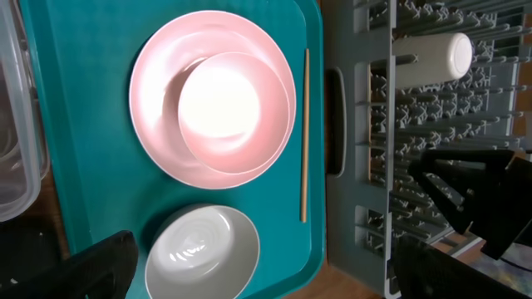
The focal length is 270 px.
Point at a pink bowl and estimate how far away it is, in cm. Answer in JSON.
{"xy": [233, 108], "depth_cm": 31.0}
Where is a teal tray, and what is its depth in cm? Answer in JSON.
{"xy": [89, 34], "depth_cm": 23.8}
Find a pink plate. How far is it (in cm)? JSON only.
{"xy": [205, 33], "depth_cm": 28.1}
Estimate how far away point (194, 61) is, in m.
0.284
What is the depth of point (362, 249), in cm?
37.2
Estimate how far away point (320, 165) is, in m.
0.384
